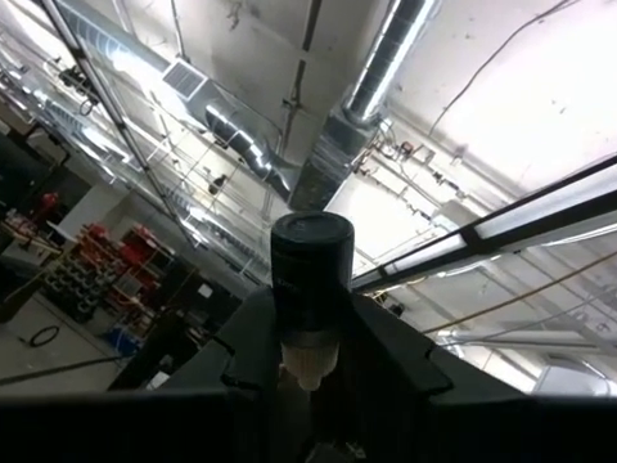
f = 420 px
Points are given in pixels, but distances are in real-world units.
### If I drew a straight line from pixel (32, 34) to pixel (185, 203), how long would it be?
approximately 2.51m

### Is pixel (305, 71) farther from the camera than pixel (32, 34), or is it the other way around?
pixel (32, 34)

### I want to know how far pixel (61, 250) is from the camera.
approximately 4.91m

